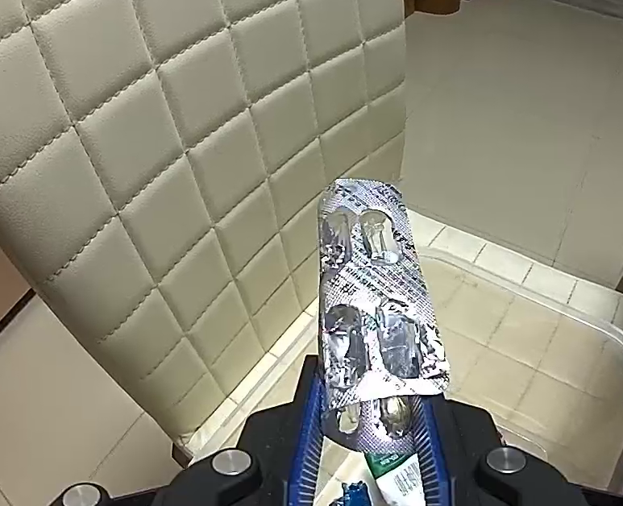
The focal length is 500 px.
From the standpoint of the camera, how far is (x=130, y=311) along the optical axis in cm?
31.5

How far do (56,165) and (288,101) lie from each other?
193mm

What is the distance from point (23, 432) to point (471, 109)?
1.58 m

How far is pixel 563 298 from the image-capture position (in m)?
0.50

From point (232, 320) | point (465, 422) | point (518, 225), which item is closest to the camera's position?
point (465, 422)

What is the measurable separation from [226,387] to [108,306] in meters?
0.20

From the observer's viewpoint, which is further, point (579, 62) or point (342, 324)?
point (579, 62)

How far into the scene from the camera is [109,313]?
0.985ft

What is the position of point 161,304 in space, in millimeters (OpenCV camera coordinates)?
(-107, 36, 342)

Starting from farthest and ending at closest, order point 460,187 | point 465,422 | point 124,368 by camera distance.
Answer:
1. point 460,187
2. point 124,368
3. point 465,422

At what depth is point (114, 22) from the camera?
237mm

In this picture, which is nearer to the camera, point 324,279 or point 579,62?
point 324,279

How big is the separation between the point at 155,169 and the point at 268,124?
0.11m

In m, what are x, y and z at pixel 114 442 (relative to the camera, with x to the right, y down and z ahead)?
(-0.420, 0.394, 0.928)

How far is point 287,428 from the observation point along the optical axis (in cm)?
9.2

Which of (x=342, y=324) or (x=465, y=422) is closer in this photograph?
(x=465, y=422)

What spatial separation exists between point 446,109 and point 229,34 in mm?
1358

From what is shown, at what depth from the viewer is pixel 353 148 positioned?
46.1cm

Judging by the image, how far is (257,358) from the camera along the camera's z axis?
49.6 cm

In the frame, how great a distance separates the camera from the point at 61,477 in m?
0.88

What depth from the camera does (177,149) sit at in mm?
307

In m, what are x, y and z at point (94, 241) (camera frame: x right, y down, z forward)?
(-0.128, -0.006, 0.272)

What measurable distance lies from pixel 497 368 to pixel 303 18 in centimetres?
32.2
